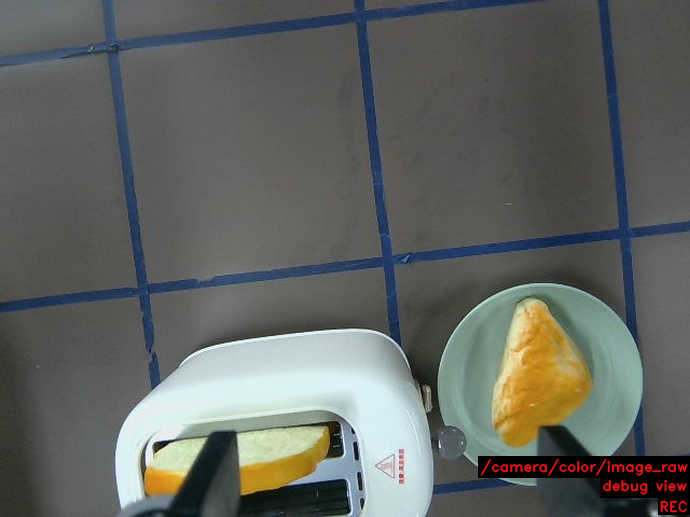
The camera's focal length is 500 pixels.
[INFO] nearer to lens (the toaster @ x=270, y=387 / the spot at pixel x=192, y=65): the toaster @ x=270, y=387
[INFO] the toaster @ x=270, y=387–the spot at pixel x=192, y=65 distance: 32.4 centimeters
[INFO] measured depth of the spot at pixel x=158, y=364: 50.4 centimeters
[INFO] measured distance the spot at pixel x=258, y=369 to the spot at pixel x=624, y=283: 37.2 centimeters
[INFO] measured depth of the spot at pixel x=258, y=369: 38.4 centimeters
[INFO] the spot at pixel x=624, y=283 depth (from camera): 50.3 centimeters
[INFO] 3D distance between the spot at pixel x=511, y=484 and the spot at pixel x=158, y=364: 38.2 centimeters
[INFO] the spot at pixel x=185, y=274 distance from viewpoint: 49.8 centimeters
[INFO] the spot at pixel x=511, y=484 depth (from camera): 51.3 centimeters
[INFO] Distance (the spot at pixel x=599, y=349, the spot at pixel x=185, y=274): 42.1 centimeters
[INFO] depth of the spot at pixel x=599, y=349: 49.9 centimeters
